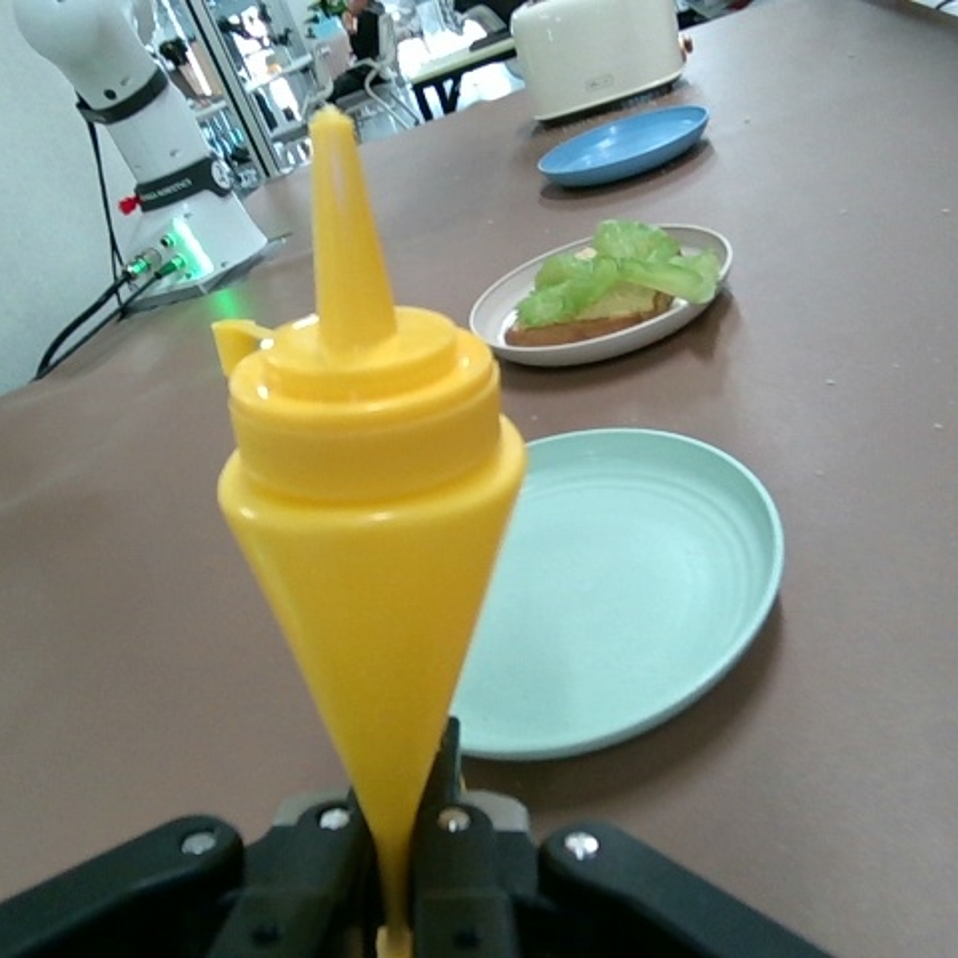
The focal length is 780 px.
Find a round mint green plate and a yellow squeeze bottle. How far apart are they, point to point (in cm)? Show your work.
Round mint green plate: pixel (639, 563), depth ≈ 35.3 cm
Yellow squeeze bottle: pixel (374, 470), depth ≈ 9.9 cm
Difference in the image plane ≈ 9.8 cm
Depth difference = 35.3 - 9.9 = 25.4 cm
Distance = sqrt(difference in the image plane^2 + depth difference^2) = sqrt(9.8^2 + 25.4^2) = 27.2 cm
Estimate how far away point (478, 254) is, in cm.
80.6
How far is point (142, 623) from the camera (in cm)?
45.7
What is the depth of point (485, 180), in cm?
104.6
